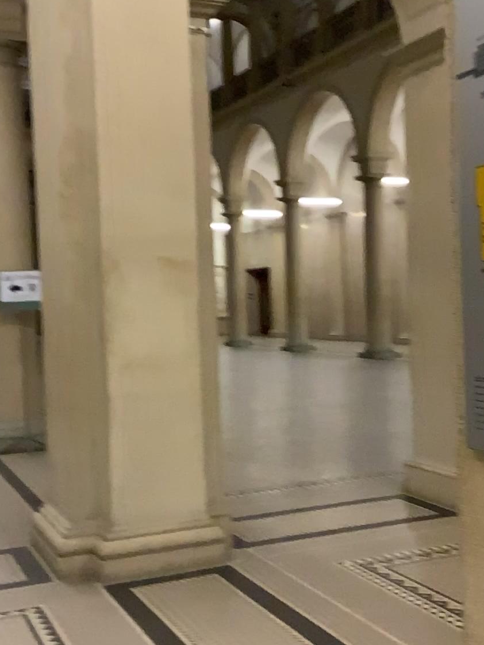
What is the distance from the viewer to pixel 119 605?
175 inches

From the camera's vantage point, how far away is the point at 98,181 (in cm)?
488

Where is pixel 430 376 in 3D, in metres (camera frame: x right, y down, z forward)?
(0.36, 0.10, 1.77)

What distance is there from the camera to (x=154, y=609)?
14.3 feet

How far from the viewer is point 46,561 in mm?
4903

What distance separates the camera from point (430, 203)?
175cm

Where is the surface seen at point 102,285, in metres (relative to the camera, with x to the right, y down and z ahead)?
(-0.74, -0.20, 4.88)

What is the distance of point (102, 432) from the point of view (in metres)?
4.89

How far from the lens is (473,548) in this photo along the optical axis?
1.65 m

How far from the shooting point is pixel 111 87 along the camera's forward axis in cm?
493

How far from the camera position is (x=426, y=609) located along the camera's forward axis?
4232 millimetres
